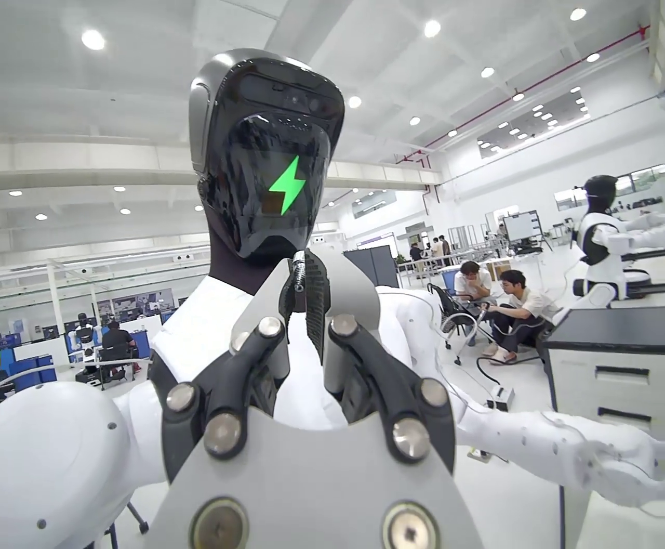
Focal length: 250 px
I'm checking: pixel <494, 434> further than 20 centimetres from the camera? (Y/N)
Y.
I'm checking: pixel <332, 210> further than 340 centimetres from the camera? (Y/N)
Y.
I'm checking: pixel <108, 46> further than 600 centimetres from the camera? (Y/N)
N.
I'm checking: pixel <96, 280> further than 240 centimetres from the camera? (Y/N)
Y.
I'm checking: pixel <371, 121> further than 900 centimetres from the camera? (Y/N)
N.
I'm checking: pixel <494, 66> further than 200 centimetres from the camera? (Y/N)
Y.
